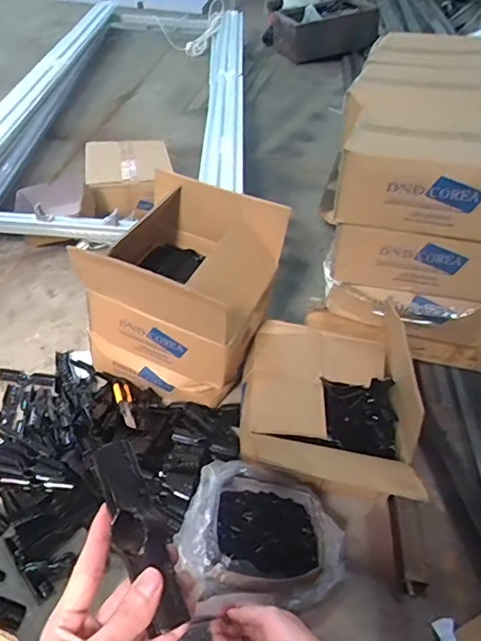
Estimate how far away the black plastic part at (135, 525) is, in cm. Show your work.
Edge pixels: (117, 439), (166, 631)
Real size parallel to the image plane ~ 14.0 cm
Size in the image = sqrt((166 - 117)**2 + (631 - 439)**2) = 198 px
Focal length ~ 520 px
Distance from the camera = focal length * real size / size in the image = 520 * 14.0 / 198 = 36.8 cm
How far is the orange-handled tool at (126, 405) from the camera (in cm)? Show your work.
Edge pixels: (119, 382), (128, 427)
Real size parallel to the image plane ~ 9.4 cm
Size in the image = sqrt((128 - 119)**2 + (427 - 382)**2) = 46 px
Distance from the camera = focal length * real size / size in the image = 520 * 9.4 / 46 = 106.3 cm
